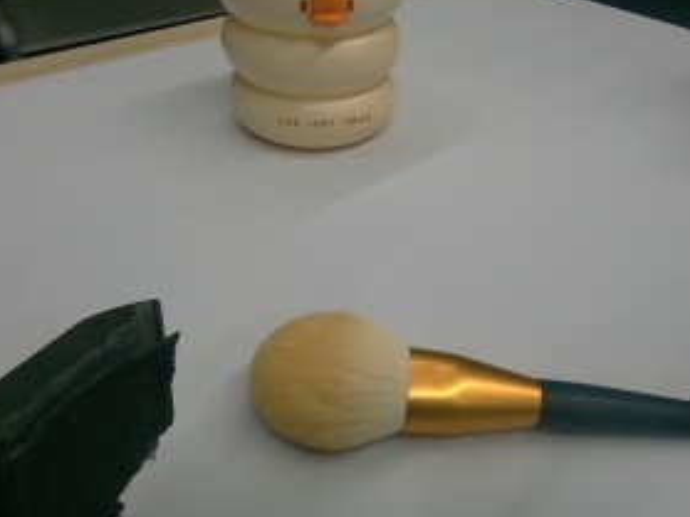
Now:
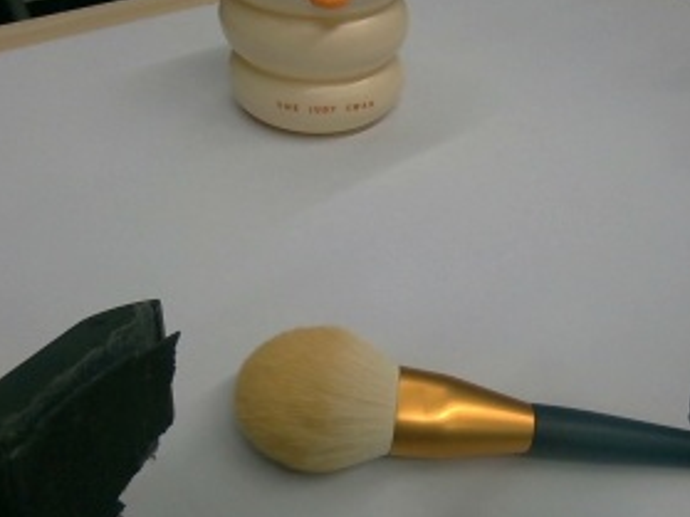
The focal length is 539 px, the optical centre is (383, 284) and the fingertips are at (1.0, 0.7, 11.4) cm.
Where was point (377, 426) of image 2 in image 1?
[390, 401]
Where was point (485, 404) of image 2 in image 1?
[494, 380]
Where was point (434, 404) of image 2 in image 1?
[443, 380]
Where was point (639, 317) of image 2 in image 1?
[638, 306]
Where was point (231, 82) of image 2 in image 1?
[232, 103]
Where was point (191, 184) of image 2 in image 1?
[196, 195]
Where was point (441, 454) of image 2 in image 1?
[452, 430]
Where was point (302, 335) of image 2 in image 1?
[314, 318]
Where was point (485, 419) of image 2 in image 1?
[494, 394]
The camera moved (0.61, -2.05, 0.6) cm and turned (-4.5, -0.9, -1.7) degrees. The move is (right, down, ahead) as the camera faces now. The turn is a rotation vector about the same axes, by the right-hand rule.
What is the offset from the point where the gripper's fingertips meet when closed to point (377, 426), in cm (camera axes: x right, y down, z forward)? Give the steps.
Match in image 1: (390, 401)
Lens distortion: small
Without the rotation = (390, 401) rotated by (4.5, 0.9, 1.7) degrees = (396, 358)
Parallax in y = 358 - 426 = -68 px
Pixels from centre = 358 - 284 = 74 px
Depth = (focal length * move down - pixels from centre * move ahead) / parallax = (539 * (-2.05) - 74 * 0.6) / (-68) = (-1104.95 - 44.4) / (-68) = -1149.35 / (-68) = 16.9 cm
Right of the camera = (x - centre x) * depth / focal length = (377 - 383) * 16.9 / 539 = -0.2 cm
Down from the camera = (y - centre y) * depth / focal length = (426 - 284) * 16.9 / 539 = 4.5 cm
Offset = (right, down, depth) - fingertips = (-0.2, 4.5, 16.9) - (1.0, 0.7, 11.4) = (-1.2, 3.8, 5.5) cm
Is that point where the fingertips would close? no
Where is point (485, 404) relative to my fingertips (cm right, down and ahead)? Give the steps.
Match in image 1: (494, 380)
Lens distortion: small
Without the rotation = (494, 380) rotated by (4.5, 0.9, 1.7) degrees = (499, 340)
Parallax in y = 340 - 404 = -64 px
Pixels from centre = 340 - 284 = 56 px
Depth = (focal length * move down - pixels from centre * move ahead) / parallax = (539 * (-2.05) - 56 * 0.6) / (-64) = (-1104.95 - 33.6) / (-64) = -1138.55 / (-64) = 17.8 cm
Right of the camera = (x - centre x) * depth / focal length = (485 - 383) * 17.8 / 539 = 3.4 cm
Down from the camera = (y - centre y) * depth / focal length = (404 - 284) * 17.8 / 539 = 4.0 cm
Offset = (right, down, depth) - fingertips = (3.4, 4.0, 17.8) - (1.0, 0.7, 11.4) = (2.4, 3.3, 6.4) cm
Is that point where the fingertips would close? no
